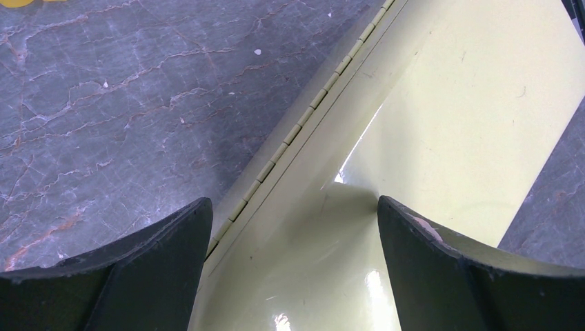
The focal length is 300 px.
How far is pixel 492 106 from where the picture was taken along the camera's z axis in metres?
0.172

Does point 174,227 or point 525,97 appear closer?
point 174,227

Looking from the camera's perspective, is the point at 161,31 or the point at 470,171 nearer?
the point at 470,171

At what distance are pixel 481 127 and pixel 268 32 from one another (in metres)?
0.246

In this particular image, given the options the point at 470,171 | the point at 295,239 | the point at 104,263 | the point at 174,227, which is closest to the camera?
the point at 104,263

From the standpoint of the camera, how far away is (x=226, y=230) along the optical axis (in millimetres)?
145

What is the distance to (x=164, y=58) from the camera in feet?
1.002

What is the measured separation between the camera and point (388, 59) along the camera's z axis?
0.481ft

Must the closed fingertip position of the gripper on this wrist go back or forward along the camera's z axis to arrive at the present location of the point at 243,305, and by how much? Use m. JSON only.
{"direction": "back", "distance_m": 0.019}

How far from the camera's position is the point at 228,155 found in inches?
12.70

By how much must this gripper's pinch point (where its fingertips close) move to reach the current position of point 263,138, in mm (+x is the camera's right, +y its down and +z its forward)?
(-36, -50, 182)

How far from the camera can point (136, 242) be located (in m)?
0.089

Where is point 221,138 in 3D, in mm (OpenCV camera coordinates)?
(-81, -30, 321)

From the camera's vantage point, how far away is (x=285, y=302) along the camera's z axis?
13.8 cm

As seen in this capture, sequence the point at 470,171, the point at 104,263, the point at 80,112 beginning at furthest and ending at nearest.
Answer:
the point at 80,112, the point at 470,171, the point at 104,263

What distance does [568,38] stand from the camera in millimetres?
190

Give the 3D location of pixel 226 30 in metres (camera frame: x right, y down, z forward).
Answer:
(-0.076, -0.146, 0.319)

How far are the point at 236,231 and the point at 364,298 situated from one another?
0.248 feet

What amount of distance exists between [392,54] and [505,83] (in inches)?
3.15

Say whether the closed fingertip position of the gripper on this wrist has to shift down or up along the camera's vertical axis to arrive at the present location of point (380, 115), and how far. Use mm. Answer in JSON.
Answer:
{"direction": "up", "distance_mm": 43}

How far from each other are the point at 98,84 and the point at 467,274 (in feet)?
1.119

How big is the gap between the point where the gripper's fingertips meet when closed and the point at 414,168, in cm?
6.6

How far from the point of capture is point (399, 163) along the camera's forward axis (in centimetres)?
15.1

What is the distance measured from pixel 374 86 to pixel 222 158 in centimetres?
21.5

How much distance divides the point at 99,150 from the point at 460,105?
314 millimetres

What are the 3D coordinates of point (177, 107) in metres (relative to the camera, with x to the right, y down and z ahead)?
(-0.124, -0.062, 0.309)

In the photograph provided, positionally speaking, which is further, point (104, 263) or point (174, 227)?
point (174, 227)
